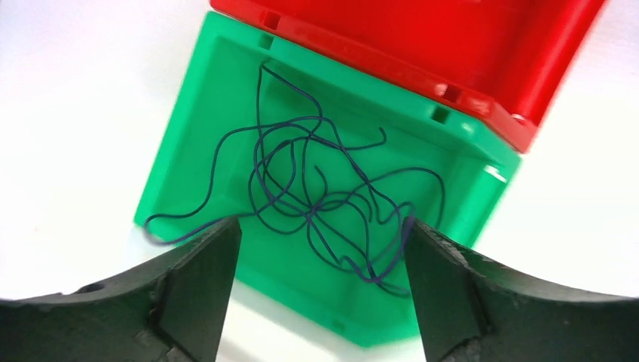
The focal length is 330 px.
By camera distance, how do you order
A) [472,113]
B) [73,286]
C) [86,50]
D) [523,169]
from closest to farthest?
[472,113] → [523,169] → [86,50] → [73,286]

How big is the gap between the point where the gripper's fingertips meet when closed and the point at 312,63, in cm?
7.4

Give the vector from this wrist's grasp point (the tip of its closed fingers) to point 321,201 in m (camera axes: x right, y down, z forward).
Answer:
(-0.001, -0.005, 0.082)

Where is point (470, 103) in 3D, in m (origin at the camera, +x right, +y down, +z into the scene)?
(0.062, -0.033, 0.139)

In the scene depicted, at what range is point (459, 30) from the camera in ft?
0.685

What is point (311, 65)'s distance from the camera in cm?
15.3

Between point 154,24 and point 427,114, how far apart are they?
22.6 cm

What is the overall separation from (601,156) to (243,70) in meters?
0.228

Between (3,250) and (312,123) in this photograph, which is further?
(3,250)

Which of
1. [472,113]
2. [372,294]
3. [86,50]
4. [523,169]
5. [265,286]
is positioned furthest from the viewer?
[86,50]

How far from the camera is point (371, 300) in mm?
184

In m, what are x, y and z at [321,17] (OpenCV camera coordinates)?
(-0.002, -0.113, 0.224)

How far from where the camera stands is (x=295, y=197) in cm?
23.2

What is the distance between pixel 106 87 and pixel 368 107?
0.220m

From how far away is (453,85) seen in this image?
140mm

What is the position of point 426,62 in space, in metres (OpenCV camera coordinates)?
(0.067, -0.078, 0.213)

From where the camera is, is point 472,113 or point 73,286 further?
point 73,286

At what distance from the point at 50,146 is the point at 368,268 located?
0.287m

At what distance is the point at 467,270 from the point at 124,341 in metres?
0.079

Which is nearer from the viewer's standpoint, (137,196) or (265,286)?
(265,286)

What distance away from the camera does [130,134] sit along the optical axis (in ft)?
0.862

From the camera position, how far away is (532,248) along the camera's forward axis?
0.215 m

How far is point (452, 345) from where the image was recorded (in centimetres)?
9.0

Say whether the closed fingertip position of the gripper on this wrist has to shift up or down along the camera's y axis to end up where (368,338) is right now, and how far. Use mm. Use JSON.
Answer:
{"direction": "down", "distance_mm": 59}

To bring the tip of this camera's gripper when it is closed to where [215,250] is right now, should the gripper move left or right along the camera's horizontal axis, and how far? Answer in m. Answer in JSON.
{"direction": "left", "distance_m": 0.036}

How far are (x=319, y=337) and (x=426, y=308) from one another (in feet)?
0.521

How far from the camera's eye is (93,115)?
0.879ft
